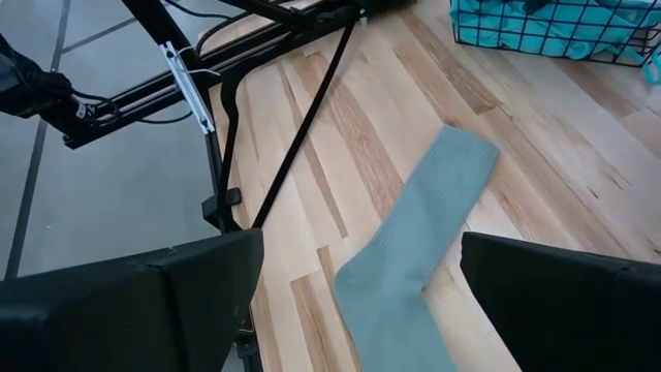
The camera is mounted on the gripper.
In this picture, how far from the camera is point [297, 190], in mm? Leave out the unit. 470
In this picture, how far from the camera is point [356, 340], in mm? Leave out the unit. 357
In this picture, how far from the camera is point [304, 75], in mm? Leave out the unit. 579
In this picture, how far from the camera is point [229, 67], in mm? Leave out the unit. 612
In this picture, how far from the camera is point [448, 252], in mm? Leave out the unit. 380
